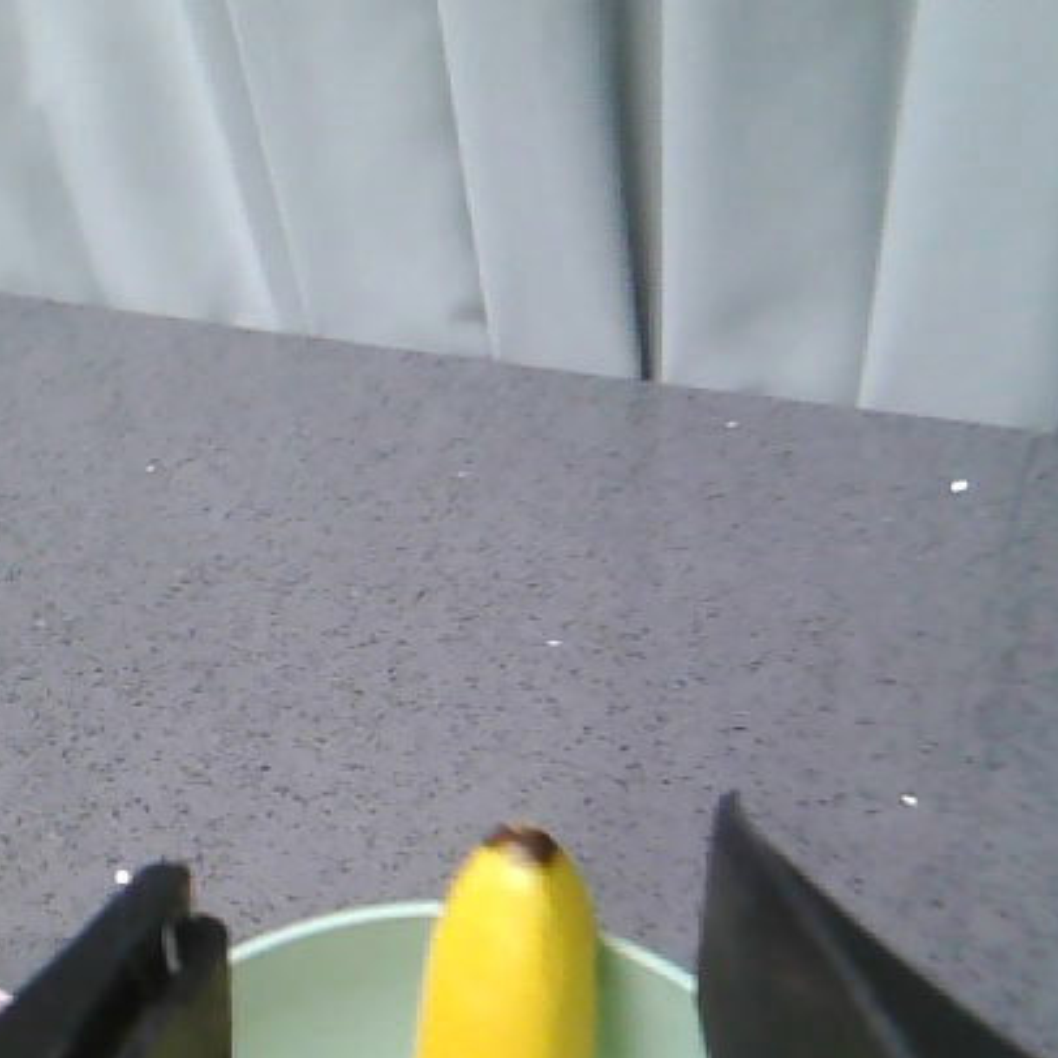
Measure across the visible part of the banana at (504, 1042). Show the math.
Actual size ~ 2.7 cm
Endpoints: (418, 1033), (591, 1052)
Apparent size = sqrt((591 - 418)**2 + (1052 - 1033)**2) = 174 px
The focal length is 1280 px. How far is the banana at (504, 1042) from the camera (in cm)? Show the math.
Distance from the camera = focal length * actual size / apparent size = 1280 * 2.7 / 174 = 19.9 cm
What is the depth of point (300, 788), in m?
0.482
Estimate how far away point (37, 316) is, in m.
0.814
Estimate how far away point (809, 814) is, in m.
0.441
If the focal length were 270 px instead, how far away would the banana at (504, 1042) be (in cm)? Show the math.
Distance from the camera = focal length * actual size / apparent size = 270 * 2.7 / 174 = 4.2 cm
